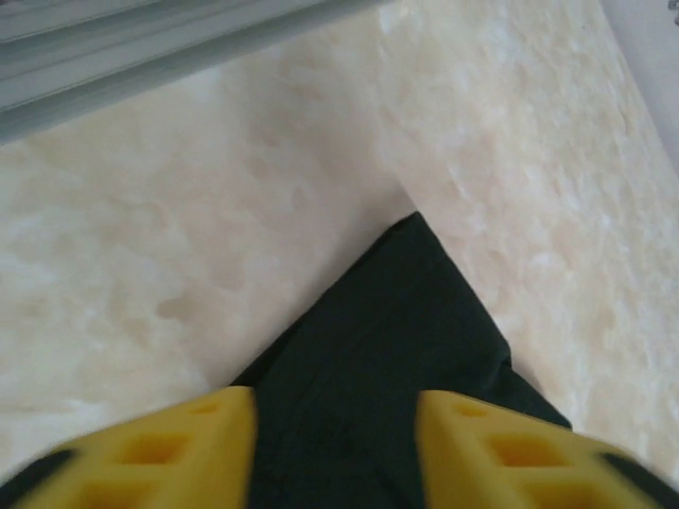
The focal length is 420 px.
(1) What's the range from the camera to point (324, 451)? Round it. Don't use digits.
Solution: six inches
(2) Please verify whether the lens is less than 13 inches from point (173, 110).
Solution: yes
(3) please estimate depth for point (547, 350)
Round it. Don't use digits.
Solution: ten inches
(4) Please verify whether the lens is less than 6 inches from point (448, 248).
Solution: no
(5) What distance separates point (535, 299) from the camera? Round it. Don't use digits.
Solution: ten inches
